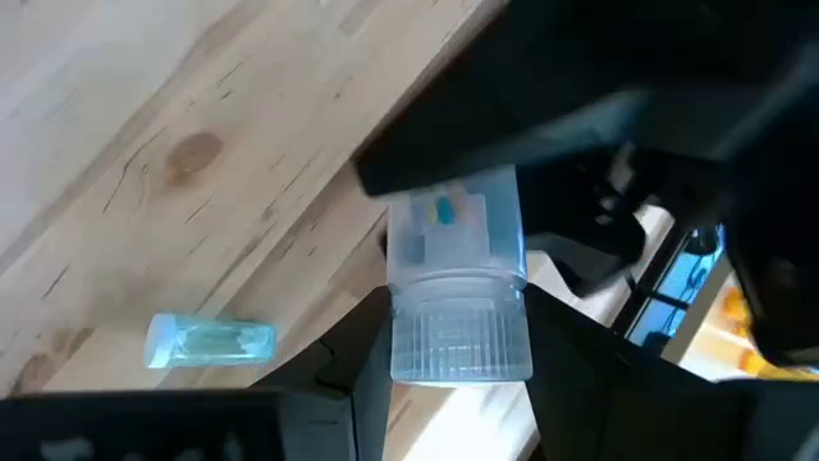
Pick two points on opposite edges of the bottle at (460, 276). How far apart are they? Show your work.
Actual size ≈ 3.1 cm
Opposite edges: (389, 281), (524, 273)
Size in pixels = √((524 − 389)² + (281 − 273)²) = 135 px
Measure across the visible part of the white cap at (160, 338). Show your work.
Actual size ≈ 2.7 cm
Opposite edges: (154, 368), (166, 312)
Size in pixels = √((166 − 154)² + (368 − 312)²) = 57 px
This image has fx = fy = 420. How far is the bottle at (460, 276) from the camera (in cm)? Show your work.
Depth = focal length × actual size ÷ size in pixels = 420 × 3.1 ÷ 135 = 9.6 cm
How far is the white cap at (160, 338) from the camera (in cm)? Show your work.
Depth = focal length × actual size ÷ size in pixels = 420 × 2.7 ÷ 57 = 19.9 cm
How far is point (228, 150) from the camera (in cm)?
21.8
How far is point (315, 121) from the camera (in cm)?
24.2
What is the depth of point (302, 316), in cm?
26.8
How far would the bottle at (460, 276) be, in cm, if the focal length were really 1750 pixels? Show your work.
Depth = focal length × actual size ÷ size in pixels = 1750 × 3.1 ÷ 135 = 40.2 cm
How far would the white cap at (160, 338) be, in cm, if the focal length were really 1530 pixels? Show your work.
Depth = focal length × actual size ÷ size in pixels = 1530 × 2.7 ÷ 57 = 72.5 cm
